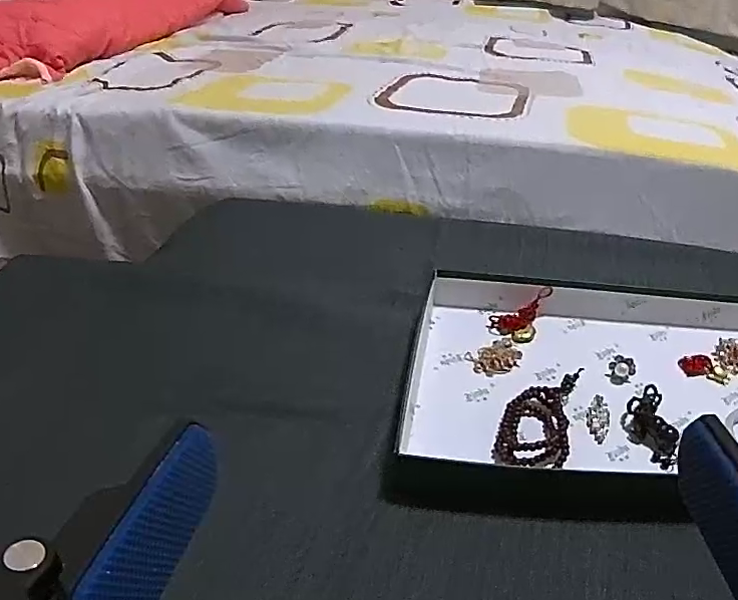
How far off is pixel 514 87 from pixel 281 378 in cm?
67.8

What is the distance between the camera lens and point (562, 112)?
804 mm

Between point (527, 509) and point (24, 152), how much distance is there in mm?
909

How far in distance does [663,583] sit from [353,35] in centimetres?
126.4

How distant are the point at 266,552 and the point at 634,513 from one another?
21.9 centimetres

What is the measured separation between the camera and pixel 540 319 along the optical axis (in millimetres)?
506

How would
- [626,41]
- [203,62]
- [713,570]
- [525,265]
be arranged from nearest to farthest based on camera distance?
[713,570], [525,265], [203,62], [626,41]

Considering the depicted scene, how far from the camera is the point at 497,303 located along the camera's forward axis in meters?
0.514

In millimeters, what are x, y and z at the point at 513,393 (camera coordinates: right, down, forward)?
(103, 68, 432)

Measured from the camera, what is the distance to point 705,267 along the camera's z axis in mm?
608

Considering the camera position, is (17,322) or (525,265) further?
(525,265)

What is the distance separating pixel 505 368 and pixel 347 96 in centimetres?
55.5

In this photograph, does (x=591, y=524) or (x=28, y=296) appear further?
(x=28, y=296)

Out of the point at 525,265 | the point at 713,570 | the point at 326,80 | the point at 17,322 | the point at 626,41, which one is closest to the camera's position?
the point at 713,570

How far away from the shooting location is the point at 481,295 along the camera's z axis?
51.3 cm

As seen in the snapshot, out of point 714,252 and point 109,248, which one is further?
point 109,248

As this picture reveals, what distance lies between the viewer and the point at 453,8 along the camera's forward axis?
169.9 cm

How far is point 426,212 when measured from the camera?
72.9cm

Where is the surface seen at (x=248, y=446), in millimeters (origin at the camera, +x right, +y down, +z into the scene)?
(-81, 96, 394)

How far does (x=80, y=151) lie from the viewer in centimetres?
84.0

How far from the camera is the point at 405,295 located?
544 millimetres

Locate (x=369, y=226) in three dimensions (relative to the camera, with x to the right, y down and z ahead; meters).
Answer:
(0.000, -0.082, 0.690)

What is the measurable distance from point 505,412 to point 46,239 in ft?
2.682
